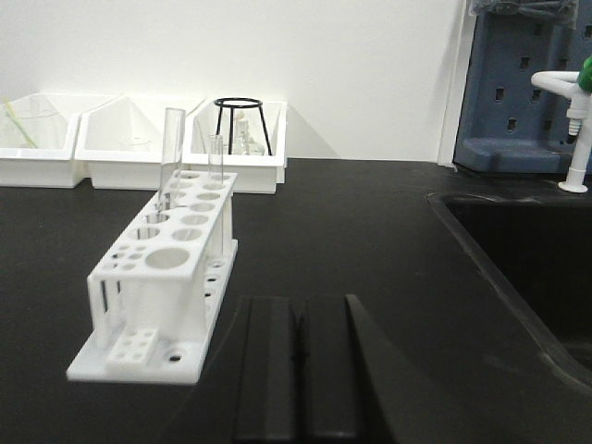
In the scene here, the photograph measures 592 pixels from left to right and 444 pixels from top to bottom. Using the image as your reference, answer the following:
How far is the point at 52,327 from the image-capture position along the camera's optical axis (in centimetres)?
40.5

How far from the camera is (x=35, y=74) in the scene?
2.813 ft

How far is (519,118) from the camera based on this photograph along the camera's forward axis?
87.6cm

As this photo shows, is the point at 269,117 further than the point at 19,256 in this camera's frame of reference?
Yes

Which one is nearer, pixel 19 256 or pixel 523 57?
pixel 19 256

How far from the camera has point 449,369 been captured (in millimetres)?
374

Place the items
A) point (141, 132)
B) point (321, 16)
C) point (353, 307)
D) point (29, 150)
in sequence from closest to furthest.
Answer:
point (353, 307), point (29, 150), point (321, 16), point (141, 132)

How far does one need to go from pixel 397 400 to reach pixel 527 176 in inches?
33.88

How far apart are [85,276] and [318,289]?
24.5cm

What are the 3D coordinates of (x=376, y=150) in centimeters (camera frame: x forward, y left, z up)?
(92.2, -16.4, 11.5)

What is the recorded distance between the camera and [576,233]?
745mm

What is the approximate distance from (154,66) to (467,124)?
0.598 m

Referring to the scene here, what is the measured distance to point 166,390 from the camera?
0.342 m

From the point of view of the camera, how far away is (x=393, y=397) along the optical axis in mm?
73

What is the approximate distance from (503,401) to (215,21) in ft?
2.433

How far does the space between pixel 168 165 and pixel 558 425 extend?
0.364 metres

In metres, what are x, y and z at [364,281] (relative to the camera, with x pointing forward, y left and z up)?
(0.495, -0.075, -0.080)

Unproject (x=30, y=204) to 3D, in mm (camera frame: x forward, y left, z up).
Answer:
(655, 374, 4)

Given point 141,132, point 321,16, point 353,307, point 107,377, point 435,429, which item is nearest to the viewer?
point 435,429

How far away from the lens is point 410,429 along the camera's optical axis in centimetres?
6.4

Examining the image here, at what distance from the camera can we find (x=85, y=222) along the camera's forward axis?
0.606m

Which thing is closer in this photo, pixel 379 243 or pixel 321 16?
pixel 379 243

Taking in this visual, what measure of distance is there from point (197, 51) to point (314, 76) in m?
0.221
